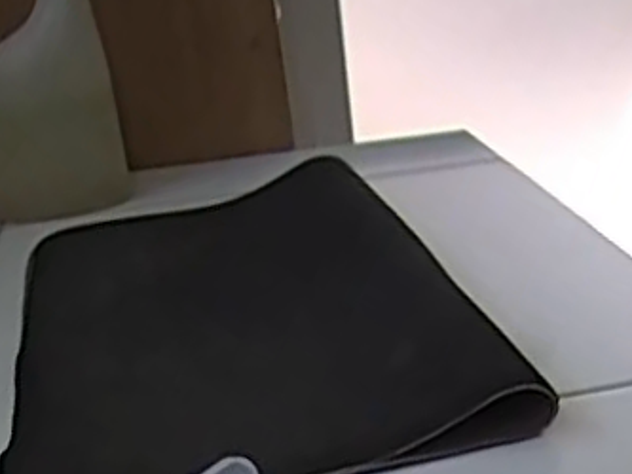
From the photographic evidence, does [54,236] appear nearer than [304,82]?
Yes

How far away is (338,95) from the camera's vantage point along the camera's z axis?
1.609 meters

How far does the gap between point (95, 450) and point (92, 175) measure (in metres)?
0.372

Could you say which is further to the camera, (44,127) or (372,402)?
(44,127)

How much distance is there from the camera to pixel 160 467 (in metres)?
0.466

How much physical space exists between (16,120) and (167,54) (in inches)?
5.88

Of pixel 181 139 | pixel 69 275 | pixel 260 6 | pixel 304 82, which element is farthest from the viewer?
pixel 304 82

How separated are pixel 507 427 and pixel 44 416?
212 millimetres

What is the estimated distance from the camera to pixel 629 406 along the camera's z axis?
1.550 feet

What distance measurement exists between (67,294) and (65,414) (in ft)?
0.465

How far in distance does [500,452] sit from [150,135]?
1.840 feet

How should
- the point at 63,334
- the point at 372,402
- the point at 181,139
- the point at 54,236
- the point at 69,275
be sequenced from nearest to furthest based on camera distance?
the point at 372,402 → the point at 63,334 → the point at 69,275 → the point at 54,236 → the point at 181,139

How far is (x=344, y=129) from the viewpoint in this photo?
1.642 m

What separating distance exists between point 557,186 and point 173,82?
4.163 ft

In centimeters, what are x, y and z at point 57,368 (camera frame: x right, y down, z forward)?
(-12.8, 6.6, 55.0)

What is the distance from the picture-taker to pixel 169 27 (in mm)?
877

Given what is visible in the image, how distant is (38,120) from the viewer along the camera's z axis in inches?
31.39

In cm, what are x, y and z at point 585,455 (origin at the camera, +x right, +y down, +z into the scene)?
(11.6, 9.4, 45.8)

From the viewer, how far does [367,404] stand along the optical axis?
48.5 centimetres

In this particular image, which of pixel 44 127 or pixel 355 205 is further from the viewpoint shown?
pixel 44 127

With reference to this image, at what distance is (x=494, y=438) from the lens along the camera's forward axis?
0.456 m

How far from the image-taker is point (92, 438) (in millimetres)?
489

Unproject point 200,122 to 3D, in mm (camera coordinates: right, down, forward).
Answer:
(-97, -97, 924)
